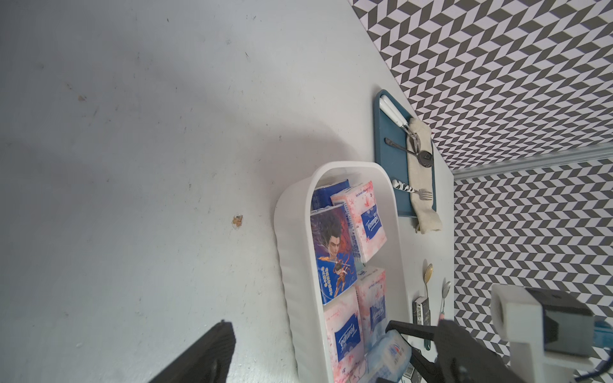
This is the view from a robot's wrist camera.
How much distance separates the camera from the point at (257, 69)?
approximately 21.8 centimeters
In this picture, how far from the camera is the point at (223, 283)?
approximately 17.9 centimeters
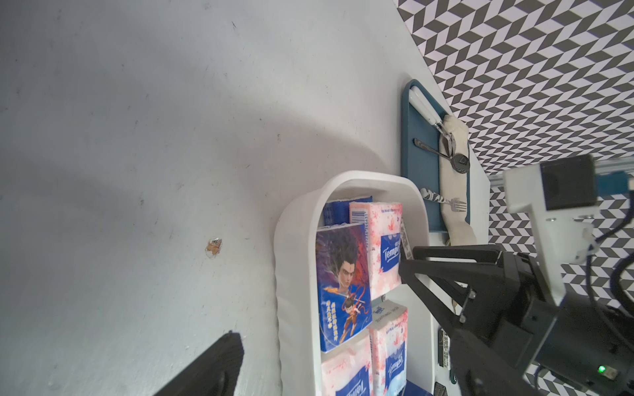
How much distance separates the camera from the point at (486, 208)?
approximately 69.0 centimeters
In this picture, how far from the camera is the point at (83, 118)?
approximately 10.7 centimeters
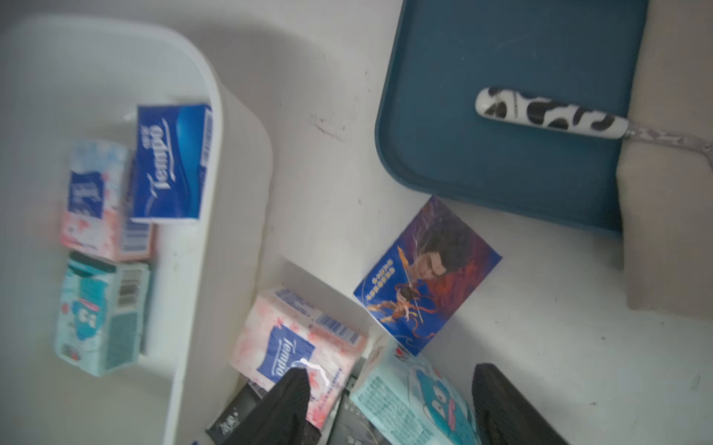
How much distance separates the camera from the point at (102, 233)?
approximately 16.5 centimeters
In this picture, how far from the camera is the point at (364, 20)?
approximately 16.3 centimeters
